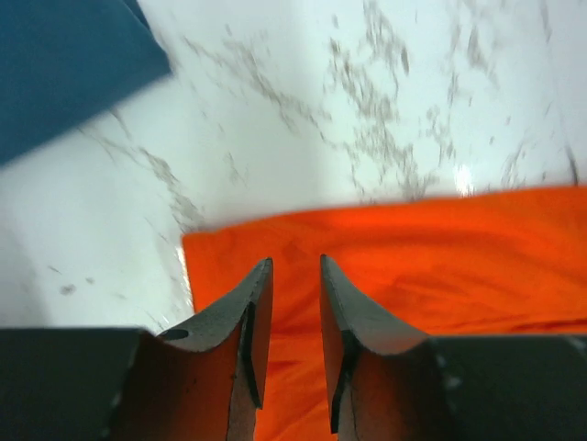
**Checking: how far is the surface at x=393, y=63 from my camera right now in cm? Leave out the unit.**
27.7

**How far is the surface at x=415, y=275 from where the picture was taken in cm? Leave out the unit.**
27.9

**Could you check if the surface at x=390, y=218 is closer to the camera than 10 centimeters? Write 1 for yes and 0 for no.**
0

